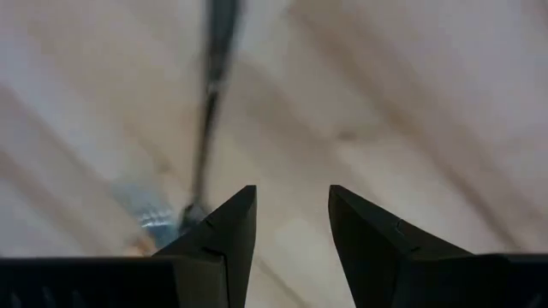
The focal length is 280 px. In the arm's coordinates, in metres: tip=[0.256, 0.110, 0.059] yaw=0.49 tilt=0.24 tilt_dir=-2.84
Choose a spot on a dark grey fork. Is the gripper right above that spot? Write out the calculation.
Dark grey fork: pixel (210, 111)
Going straight down, the gripper lands at: (317, 151)
Gap right in the image ≈ -0.067 m
Gap up in the image ≈ 0.022 m
Image right, in the arm's axes = (cos(yaw), sin(yaw)) = (cos(0.49), sin(0.49)) = (0.882, 0.471)
Image up, in the arm's axes = (-sin(yaw), cos(yaw)) = (-0.471, 0.882)
Move = gap right · image right + gap up · image up = -0.067 · (0.882, 0.471) + 0.022 · (-0.471, 0.882) = (-0.069, -0.012) m
New position = tip + move = (0.256, 0.110) + (-0.069, -0.012) = (0.187, 0.098) m
Length of the move = √((-0.069)² + (-0.012)²) = 0.070 m
Lined up (within 0.02 m)? 0.070 ≥ 0.02, so no
